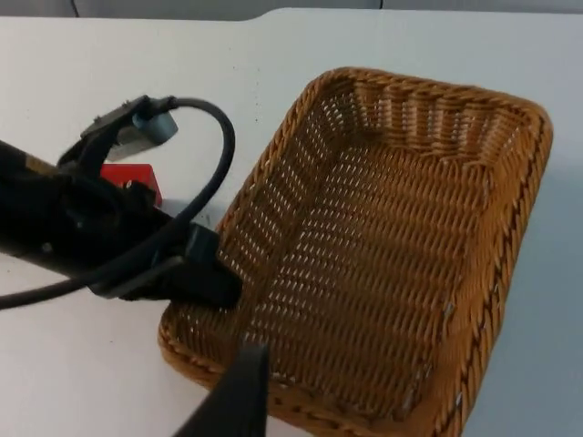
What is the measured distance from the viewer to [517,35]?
2.175 feet

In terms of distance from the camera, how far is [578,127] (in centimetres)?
57.9

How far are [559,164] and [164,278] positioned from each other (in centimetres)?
41.8

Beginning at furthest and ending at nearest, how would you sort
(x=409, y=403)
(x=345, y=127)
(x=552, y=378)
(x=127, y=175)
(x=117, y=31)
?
(x=117, y=31) > (x=345, y=127) > (x=127, y=175) > (x=552, y=378) > (x=409, y=403)

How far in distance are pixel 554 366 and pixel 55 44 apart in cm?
62.2

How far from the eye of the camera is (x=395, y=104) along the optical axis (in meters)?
0.510

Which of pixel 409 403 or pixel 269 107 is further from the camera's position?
pixel 269 107

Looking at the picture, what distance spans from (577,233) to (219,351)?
13.33 inches

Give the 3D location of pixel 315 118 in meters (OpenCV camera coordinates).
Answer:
(0.023, -0.106, 0.507)

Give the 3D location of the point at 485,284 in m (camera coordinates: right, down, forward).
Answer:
(0.123, 0.032, 0.350)

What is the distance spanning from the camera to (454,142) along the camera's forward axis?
0.513 metres

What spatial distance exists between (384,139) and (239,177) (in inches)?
5.82

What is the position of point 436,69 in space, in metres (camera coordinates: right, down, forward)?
(0.165, -0.186, 0.630)

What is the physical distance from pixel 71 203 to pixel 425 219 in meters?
0.308

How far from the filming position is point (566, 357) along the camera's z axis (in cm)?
44.0

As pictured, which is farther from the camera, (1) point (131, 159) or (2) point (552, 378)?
(1) point (131, 159)

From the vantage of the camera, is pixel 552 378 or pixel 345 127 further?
pixel 345 127

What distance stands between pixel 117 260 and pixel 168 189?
24.8 cm

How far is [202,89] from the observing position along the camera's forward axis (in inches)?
24.15

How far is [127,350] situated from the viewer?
0.444 metres

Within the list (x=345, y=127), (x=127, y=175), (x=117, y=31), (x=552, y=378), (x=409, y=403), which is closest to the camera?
(x=409, y=403)

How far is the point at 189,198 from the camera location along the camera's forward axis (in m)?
0.529

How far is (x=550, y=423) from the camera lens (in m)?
0.411
